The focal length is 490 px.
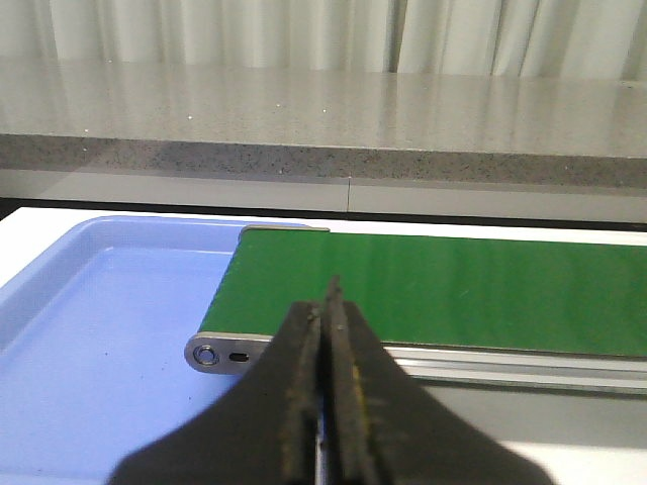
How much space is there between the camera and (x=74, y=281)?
1.552 feet

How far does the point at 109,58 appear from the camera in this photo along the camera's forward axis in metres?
1.16

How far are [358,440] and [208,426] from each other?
0.02 metres

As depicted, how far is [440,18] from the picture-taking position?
110.9cm

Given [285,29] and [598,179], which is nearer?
[598,179]

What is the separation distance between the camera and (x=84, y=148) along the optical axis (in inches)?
23.49

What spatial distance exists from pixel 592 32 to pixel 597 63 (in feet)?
0.22

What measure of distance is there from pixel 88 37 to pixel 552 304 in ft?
3.76

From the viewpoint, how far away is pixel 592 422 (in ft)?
1.11

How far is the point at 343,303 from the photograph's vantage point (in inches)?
4.58

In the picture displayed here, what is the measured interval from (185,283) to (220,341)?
19.0cm

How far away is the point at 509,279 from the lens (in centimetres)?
37.4

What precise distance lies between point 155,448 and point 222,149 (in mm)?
550

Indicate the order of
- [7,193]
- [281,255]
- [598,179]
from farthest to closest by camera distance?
[7,193]
[598,179]
[281,255]

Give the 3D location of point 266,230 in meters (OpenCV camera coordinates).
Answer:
(-0.051, 0.010, 0.436)

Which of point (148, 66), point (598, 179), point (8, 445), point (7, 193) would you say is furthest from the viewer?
point (148, 66)

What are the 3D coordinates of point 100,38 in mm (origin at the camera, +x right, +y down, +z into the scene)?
(-511, -414, 1141)

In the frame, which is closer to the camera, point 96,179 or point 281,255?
point 281,255

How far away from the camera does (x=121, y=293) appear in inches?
18.04

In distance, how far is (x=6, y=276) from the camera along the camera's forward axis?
0.48m

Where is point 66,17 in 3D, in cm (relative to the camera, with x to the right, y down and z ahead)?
(-56.8, -44.6, 110.0)

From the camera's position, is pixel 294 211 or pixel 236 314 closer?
pixel 236 314

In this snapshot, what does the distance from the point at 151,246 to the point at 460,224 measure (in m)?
0.37
